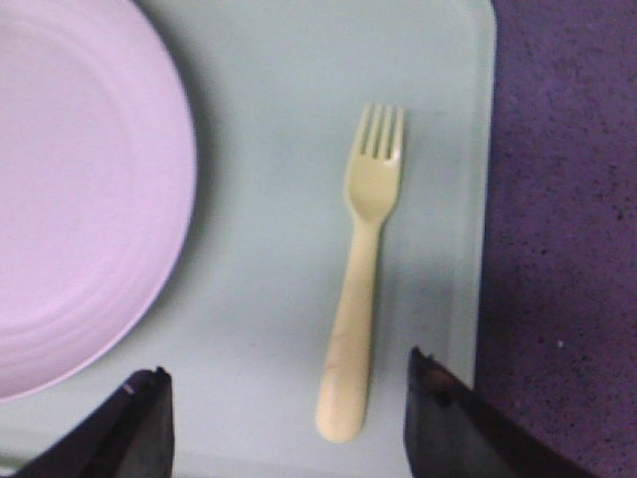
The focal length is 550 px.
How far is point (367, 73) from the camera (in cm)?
28.4
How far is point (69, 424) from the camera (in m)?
0.276
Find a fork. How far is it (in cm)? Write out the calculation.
Location: (363, 291)
Edge pixels: (335, 442), (383, 105)
Size in pixels = sqrt((383 - 335)^2 + (442 - 105)^2) = 340 px
Real size ≈ 16.9 cm
Distance from the camera = focal length * real size / size in pixels = 550 * 16.9 / 340 = 27.3 cm
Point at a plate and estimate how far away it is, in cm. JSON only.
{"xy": [34, 202], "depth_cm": 28.6}
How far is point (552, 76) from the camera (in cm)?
28.1
